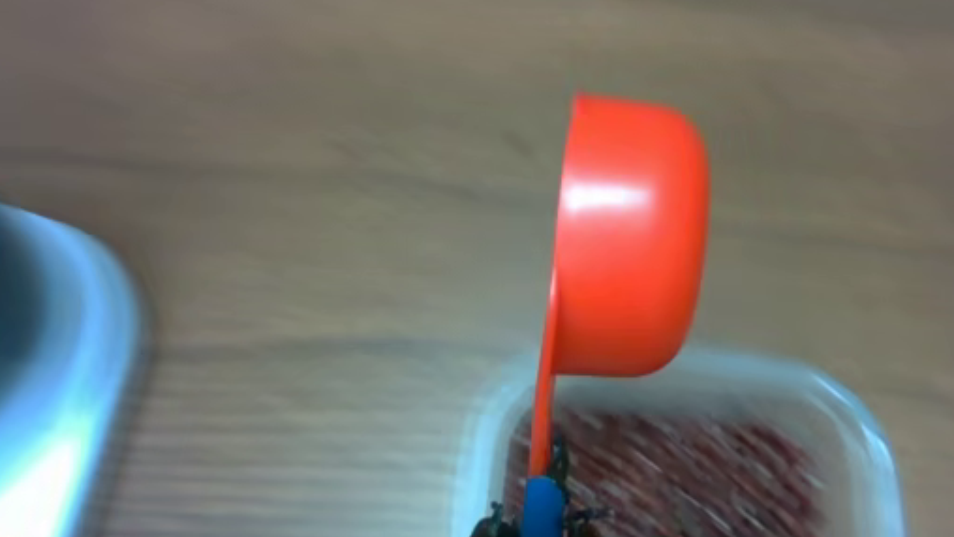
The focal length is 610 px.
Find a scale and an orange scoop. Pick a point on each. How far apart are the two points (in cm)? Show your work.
Scale: at (49, 340), depth: about 26.8 cm
Orange scoop: at (630, 239), depth: about 11.3 cm
Gap across the image: about 23.9 cm
Depth gap = 26.8 - 11.3 = 15.5 cm
Straight-line distance = sqrt(gap across the image^2 + depth gap^2) = sqrt(23.9^2 + 15.5^2) = 28.5 cm
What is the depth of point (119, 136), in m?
0.356
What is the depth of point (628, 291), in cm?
11.5
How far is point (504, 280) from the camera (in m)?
0.329
